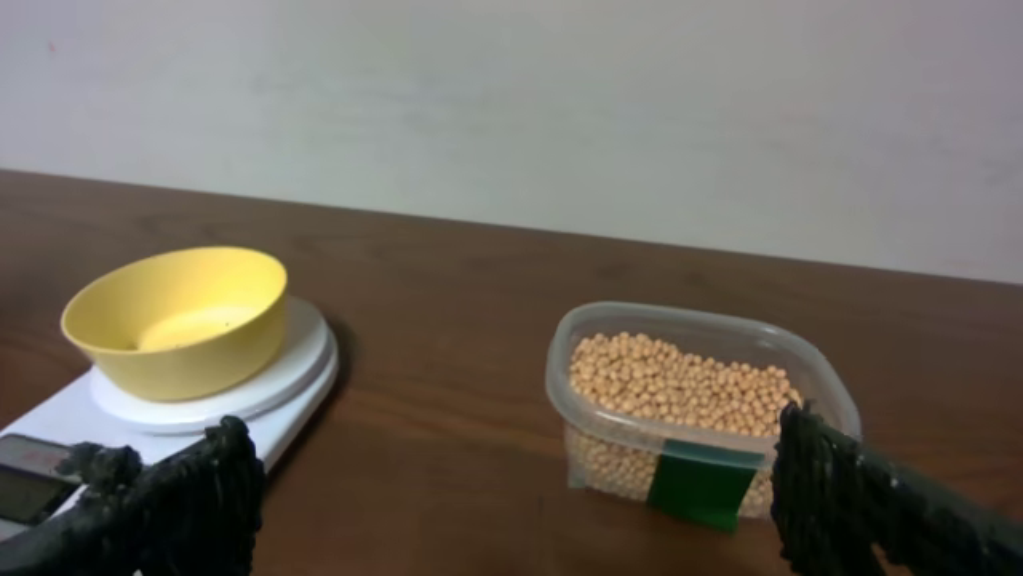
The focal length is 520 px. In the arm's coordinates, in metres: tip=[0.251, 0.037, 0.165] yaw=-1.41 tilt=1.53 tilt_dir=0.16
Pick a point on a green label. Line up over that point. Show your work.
Green label: pixel (699, 484)
Going straight down, the gripper lands: below the image
Gap right in the image ≈ 0.099 m
Gap up in the image ≈ 0.119 m
Image right, in the arm's axes = (cos(yaw), sin(yaw)) = (cos(-1.41), sin(-1.41)) = (0.160, -0.987)
Image up, in the arm's axes = (-sin(yaw), cos(yaw)) = (0.987, 0.160)
Move = gap right × image right + gap up × image up = 0.099 × (0.160, -0.987) + 0.119 × (0.987, 0.160) = (0.133, -0.079) m
Target = tip + move = (0.251, 0.037) + (0.133, -0.079) = (0.384, -0.042) m
Length of the move = √(0.133² + (-0.079)²) = 0.155 m
Lined up before moving (within 0.02 m)? 0.155 ≥ 0.02, so no
